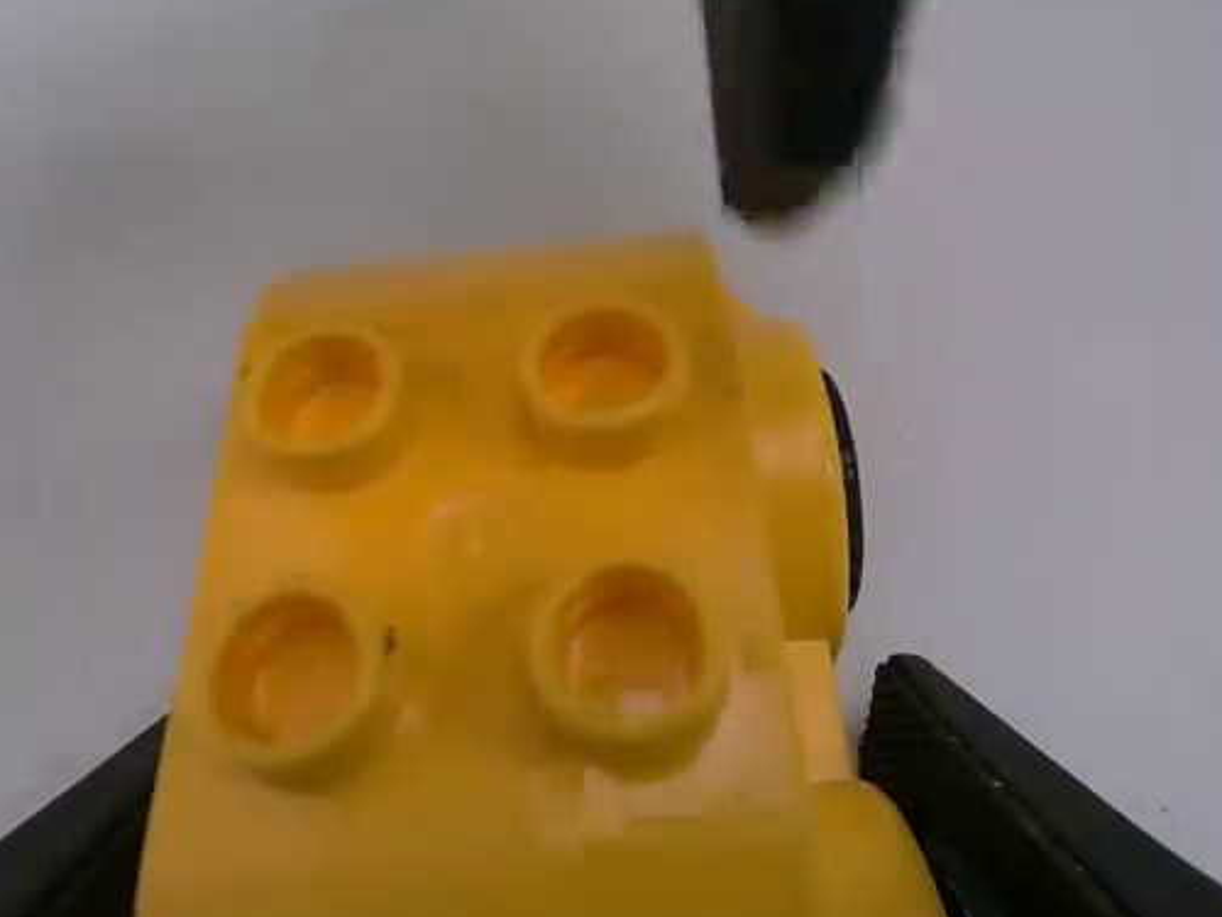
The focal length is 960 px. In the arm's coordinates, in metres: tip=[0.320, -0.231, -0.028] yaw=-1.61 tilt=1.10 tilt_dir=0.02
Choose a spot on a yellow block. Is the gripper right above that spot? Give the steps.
Yellow block: at (460, 632)
Where the gripper would land: (570, 717)
Error right in the image ≈ 0.000 m
Error up in the image ≈ -0.010 m, ignoring height (the point only appears above the landing spot because of the viewpoint)
Image right, in the arm's axes = (cos(yaw), sin(yaw)) = (cos(-1.61), sin(-1.61)) = (-0.039, -0.999)
Image up, in the arm's axes = (-sin(yaw), cos(yaw)) = (0.999, -0.039)
Move = error right · image right + error up · image up = 0.000 · (-0.039, -0.999) + (-0.010) · (0.999, -0.039) = (-0.010, 0.000) m
New position = tip + move = (0.320, -0.231) + (-0.010, 0.000) = (0.310, -0.231) m
Distance to move = √((-0.010)² + 0.000²) = 0.010 m
Lined up (within 0.02 m)? 0.010 < 0.02, so yes
